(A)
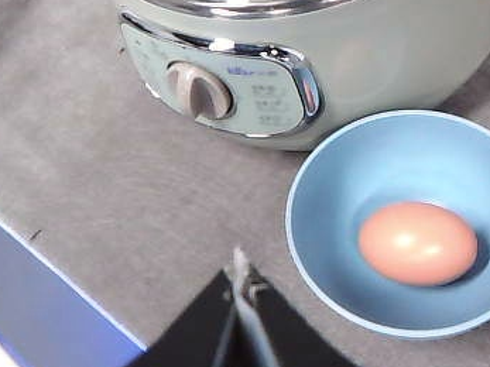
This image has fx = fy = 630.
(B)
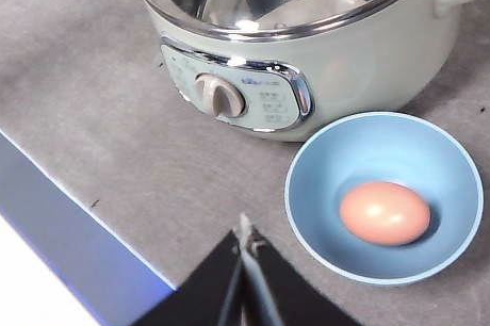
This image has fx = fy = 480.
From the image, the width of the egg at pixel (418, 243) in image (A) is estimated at 60 millimeters.
